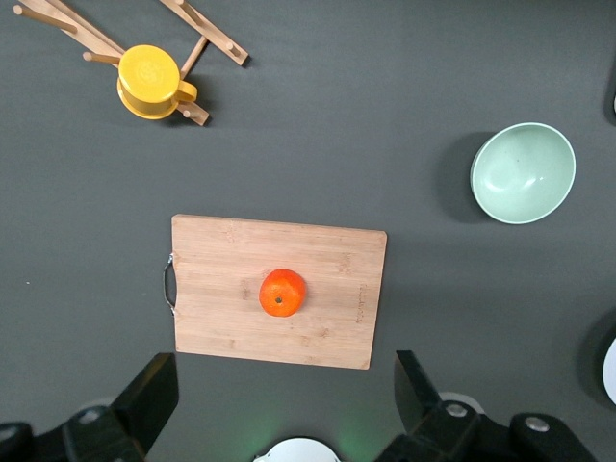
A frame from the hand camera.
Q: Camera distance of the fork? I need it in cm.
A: not found
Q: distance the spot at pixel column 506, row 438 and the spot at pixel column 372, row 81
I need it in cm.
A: 50.5
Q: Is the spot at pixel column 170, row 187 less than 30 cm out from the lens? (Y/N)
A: N
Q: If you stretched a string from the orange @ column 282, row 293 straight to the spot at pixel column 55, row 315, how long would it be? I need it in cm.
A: 41.5
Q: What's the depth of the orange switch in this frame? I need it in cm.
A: no orange switch in view
